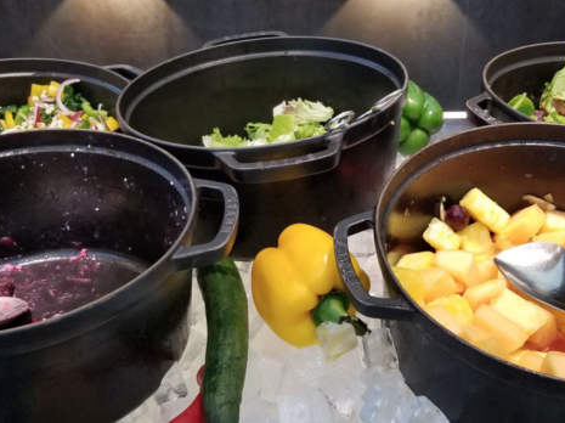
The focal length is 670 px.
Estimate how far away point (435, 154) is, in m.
0.517
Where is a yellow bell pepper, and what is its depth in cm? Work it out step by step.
Pixel: (297, 282)
Edges: (281, 337), (312, 226)
Span in pixels = sqrt((312 - 281)**2 + (337 - 226)**2) = 115 px
Physical span ~ 9.1 cm
Distance = focal length * physical span / span in pixels = 670 * 9.1 / 115 = 53.0 cm
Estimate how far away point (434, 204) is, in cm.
53.8
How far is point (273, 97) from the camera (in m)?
0.729
